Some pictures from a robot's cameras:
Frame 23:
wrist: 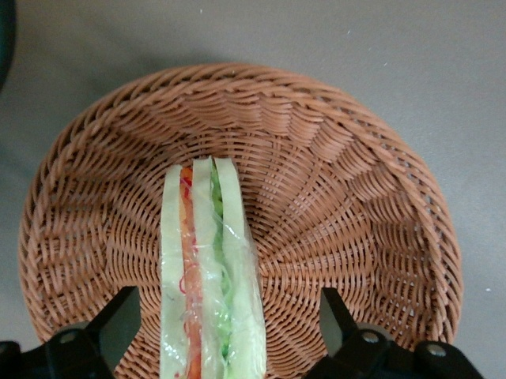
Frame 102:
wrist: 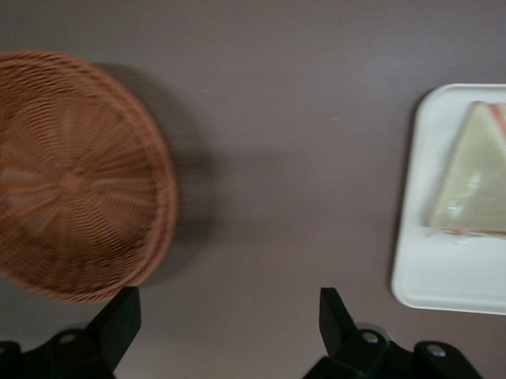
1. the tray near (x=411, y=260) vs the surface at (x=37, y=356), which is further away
The tray near (x=411, y=260)
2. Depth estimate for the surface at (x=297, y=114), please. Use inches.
13.7 in
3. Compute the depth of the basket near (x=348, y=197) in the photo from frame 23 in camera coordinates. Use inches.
8.6 in
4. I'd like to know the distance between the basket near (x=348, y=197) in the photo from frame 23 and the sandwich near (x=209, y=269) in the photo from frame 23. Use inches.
4.4 in
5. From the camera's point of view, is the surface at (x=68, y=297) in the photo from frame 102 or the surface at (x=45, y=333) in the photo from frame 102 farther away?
The surface at (x=45, y=333) in the photo from frame 102
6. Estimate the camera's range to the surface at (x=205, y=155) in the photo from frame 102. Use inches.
14.6 in
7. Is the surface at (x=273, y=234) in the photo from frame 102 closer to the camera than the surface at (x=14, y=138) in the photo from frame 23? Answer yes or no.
No
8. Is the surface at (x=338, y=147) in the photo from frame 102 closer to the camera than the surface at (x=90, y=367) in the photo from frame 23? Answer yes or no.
No
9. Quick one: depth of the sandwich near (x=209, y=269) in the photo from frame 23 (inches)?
6.5 in
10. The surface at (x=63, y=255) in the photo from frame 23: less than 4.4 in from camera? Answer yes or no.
No
